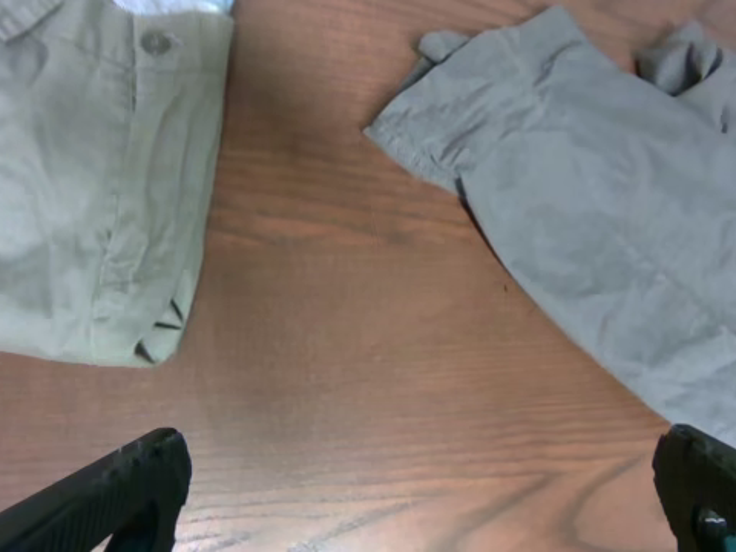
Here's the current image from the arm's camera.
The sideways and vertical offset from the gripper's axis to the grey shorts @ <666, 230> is 217 millimeters to the right and 86 millimeters down.
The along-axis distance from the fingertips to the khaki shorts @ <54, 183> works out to 197 millimeters.
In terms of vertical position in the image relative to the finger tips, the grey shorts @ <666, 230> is further up.
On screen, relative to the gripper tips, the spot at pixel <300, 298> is higher.
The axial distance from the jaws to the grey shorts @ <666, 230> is 348 millimeters.
